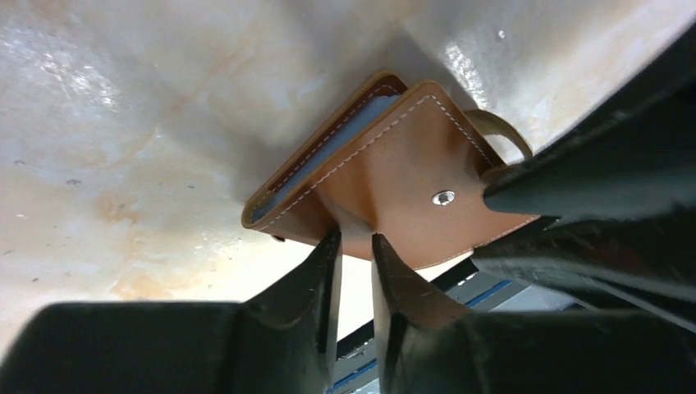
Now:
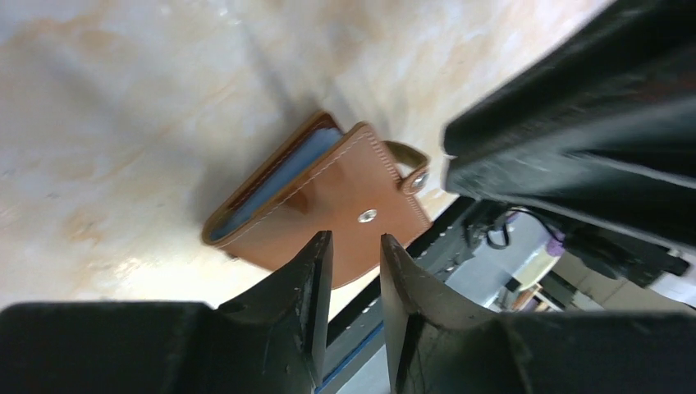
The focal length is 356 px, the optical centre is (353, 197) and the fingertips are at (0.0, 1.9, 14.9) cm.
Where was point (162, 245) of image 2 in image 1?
[205, 225]
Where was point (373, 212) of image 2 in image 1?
[451, 194]
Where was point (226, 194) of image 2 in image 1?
[267, 175]
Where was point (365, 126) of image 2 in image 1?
[428, 86]
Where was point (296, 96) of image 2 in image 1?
[348, 52]
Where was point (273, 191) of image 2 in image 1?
[309, 172]
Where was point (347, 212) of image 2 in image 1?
[415, 192]
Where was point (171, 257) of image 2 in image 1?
[218, 235]
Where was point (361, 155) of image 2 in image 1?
[425, 125]
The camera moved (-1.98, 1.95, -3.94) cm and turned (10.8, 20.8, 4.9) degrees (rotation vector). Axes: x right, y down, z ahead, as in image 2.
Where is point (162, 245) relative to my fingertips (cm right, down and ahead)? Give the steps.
In image 1: (205, 225)
Lens distortion: small
Without the rotation = (205, 225) rotated by (-10.8, -20.8, -4.9) degrees = (12, 337)
Shift in x = 12 - 162 = -150 px
Pixels from centre = 12 - 353 = -341 px
Depth = (focal length * move right - pixels from centre * move ahead) / shift = (356 * (-1.98) - (-341) * (-3.94)) / (-150) = (-704.88 - 1343.54) / (-150) = -2048.42 / (-150) = 13.7 cm
Right of the camera = (x - centre x) * depth / focal length = (162 - 353) * 13.7 / 356 = -7.4 cm
Down from the camera = (y - centre y) * depth / focal length = (245 - 197) * 13.7 / 356 = 1.8 cm
Offset = (right, down, depth) - fingertips = (-7.4, 1.8, 13.7) - (0.0, 1.9, 14.9) = (-7.4, -0.1, -1.2) cm
Would the fingertips close on that exact spot? no
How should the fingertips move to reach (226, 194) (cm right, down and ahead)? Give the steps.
In image 1: (267, 175)
Lens distortion: small
Without the rotation = (267, 175) rotated by (-10.8, -20.8, -4.9) degrees = (109, 260)
Shift in x = 109 - 226 = -117 px
Pixels from centre = 109 - 353 = -244 px
Depth = (focal length * move right - pixels from centre * move ahead) / shift = (356 * (-1.98) - (-244) * (-3.94)) / (-117) = (-704.88 - 961.36) / (-117) = -1666.24 / (-117) = 14.2 cm
Right of the camera = (x - centre x) * depth / focal length = (226 - 353) * 14.2 / 356 = -5.1 cm
Down from the camera = (y - centre y) * depth / focal length = (194 - 197) * 14.2 / 356 = -0.1 cm
Offset = (right, down, depth) - fingertips = (-5.1, -0.1, 14.2) - (0.0, 1.9, 14.9) = (-5.1, -2.0, -0.7) cm
Would the fingertips close on that exact spot? no
